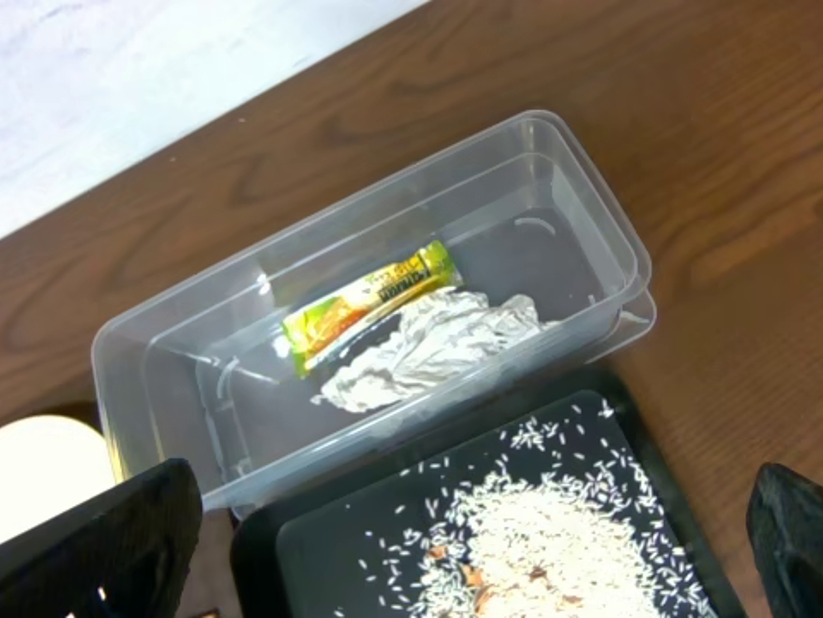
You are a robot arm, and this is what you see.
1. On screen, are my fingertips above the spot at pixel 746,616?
yes
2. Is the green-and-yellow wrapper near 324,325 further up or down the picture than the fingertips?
up
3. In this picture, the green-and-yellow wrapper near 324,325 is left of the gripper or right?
left
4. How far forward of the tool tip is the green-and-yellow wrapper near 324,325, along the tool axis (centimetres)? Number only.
28.6
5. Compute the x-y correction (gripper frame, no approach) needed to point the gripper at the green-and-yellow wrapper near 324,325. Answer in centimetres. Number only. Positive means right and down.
-10.4, 10.7
